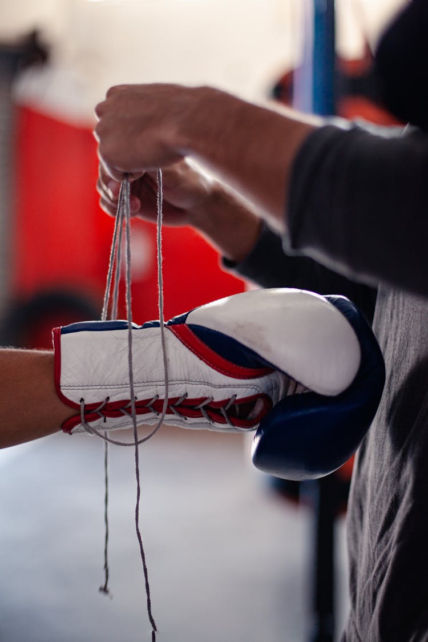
> i need the depth for the boxing glove located at x=210, y=363
Tell me briefly.
82.8 centimetres or so.
> i wonder if the boxing glove located at x=210, y=363 is wider than 20 centimetres
(Y/N)
N
